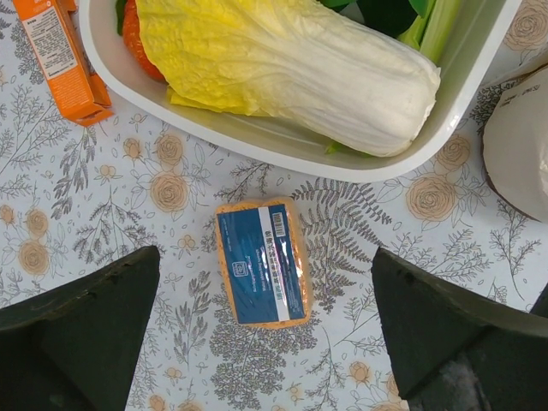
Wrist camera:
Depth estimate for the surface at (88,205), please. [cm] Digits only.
37.4

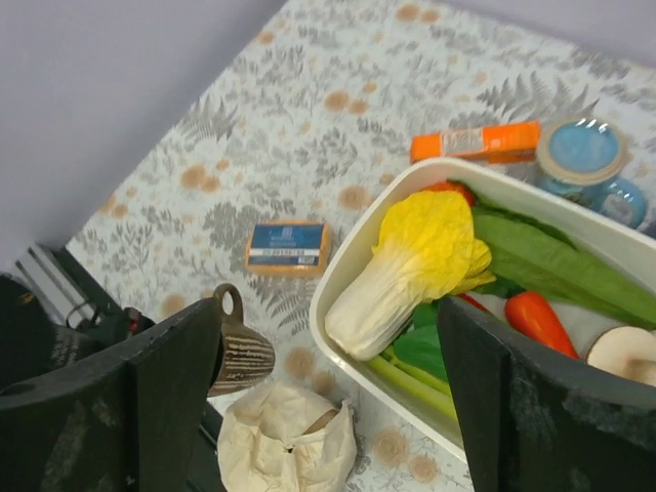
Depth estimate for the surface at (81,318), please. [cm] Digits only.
68.4

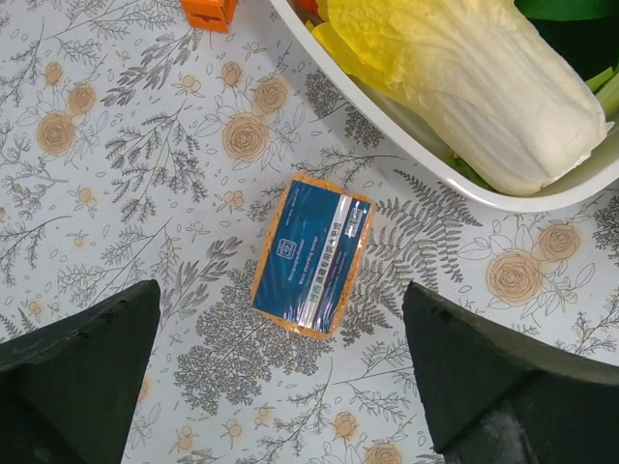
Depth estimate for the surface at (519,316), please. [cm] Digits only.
31.9

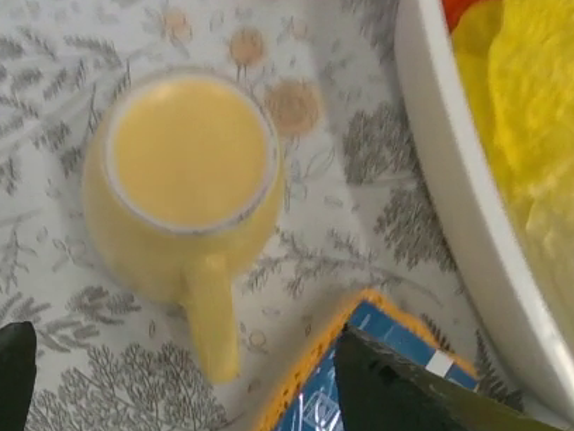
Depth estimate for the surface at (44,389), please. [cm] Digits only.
25.5

